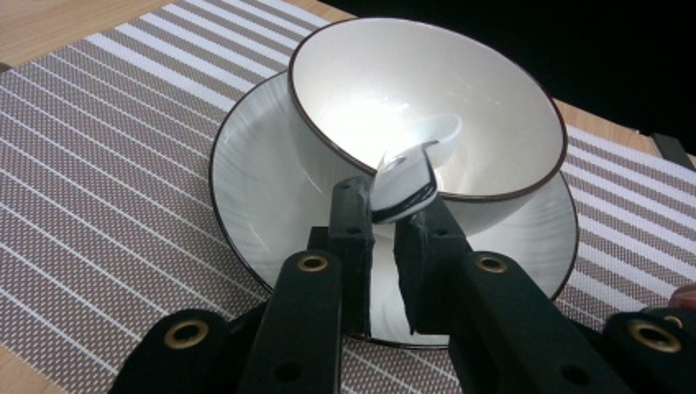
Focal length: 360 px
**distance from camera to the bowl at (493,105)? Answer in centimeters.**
Roughly 17.3 centimeters.

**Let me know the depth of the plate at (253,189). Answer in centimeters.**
Roughly 17.0 centimeters.

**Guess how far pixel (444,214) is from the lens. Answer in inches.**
Roughly 3.4 inches.

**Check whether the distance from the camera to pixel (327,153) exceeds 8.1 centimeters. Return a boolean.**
True

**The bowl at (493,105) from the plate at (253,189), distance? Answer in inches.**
Roughly 4.8 inches.

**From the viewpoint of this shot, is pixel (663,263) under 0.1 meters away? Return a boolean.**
False

